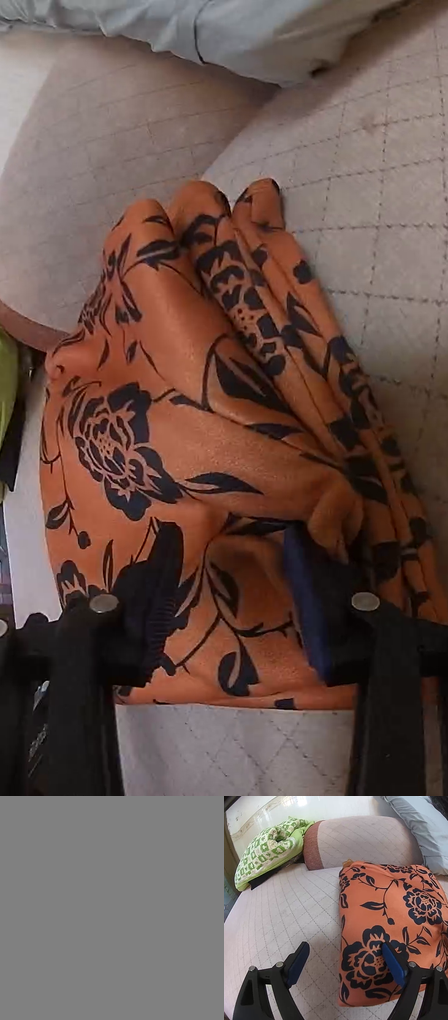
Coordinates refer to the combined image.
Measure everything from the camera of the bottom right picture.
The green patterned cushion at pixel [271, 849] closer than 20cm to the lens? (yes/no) No
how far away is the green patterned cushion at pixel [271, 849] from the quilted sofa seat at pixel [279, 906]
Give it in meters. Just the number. 0.213
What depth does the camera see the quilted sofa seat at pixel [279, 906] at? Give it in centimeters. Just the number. 29.2
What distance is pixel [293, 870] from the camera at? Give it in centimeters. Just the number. 45.0
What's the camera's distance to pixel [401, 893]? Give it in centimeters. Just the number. 14.2
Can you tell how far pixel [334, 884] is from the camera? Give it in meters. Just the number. 0.306
